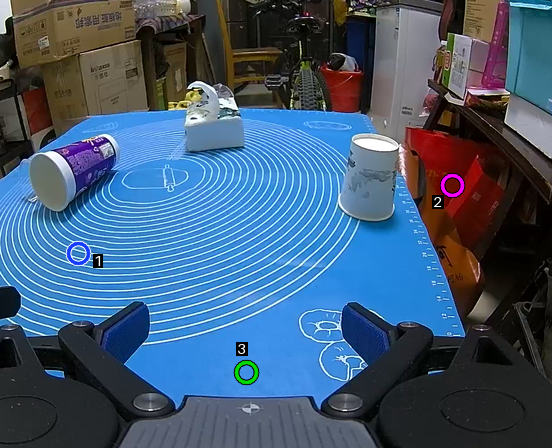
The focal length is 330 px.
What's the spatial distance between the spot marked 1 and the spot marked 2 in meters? Close to 1.111 m.
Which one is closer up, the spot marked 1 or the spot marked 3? It looks like the spot marked 3 is nearer.
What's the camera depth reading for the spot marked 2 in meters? Close to 1.030 m.
